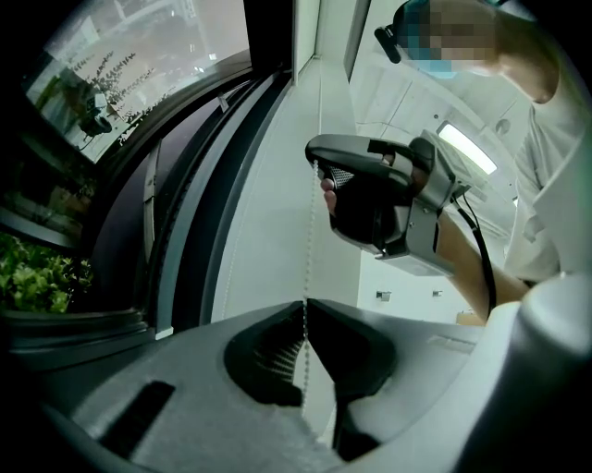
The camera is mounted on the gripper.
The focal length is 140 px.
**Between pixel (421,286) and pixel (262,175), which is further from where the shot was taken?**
pixel (421,286)

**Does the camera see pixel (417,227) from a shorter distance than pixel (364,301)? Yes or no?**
Yes.

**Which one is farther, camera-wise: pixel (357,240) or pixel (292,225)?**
pixel (292,225)

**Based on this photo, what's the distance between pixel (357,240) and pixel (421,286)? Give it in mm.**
2421

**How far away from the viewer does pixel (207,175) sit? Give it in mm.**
183

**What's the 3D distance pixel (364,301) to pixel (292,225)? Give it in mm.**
1851

